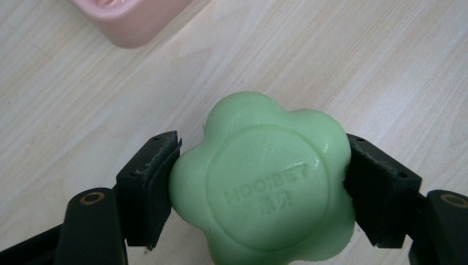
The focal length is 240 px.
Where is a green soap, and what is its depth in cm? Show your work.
Position in the image: (257, 191)
Opposite edges: (170, 178), (343, 178)
Size in the image = 343 - 170 = 173 px
Real size: about 5.8 cm
Depth = focal length * real size / size in the image = 240 * 5.8 / 173 = 8.0 cm
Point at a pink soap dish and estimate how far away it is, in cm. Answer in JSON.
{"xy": [130, 20], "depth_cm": 15.0}
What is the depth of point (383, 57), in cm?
16.6
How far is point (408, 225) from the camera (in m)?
0.070
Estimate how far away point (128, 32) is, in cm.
15.6
